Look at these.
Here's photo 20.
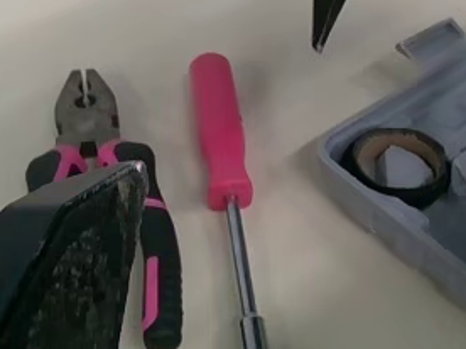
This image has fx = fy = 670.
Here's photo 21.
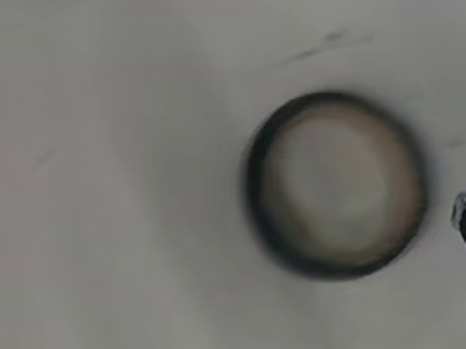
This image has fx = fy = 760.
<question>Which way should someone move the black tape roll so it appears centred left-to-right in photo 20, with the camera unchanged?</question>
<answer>left</answer>
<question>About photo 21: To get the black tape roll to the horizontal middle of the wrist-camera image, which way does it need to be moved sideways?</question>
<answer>left</answer>
